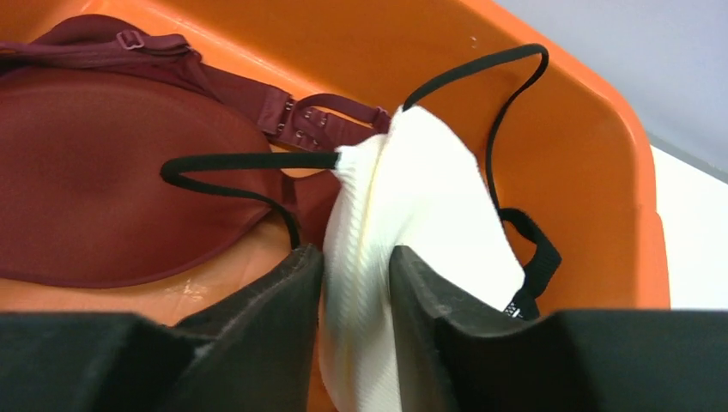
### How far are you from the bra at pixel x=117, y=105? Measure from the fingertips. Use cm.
Estimated at 14.1 cm.

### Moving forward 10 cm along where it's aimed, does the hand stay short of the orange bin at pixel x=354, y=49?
Yes.

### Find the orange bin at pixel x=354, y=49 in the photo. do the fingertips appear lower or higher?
In the photo, the fingertips appear lower than the orange bin at pixel x=354, y=49.

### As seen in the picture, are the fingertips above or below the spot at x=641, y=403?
In the picture, the fingertips are above the spot at x=641, y=403.

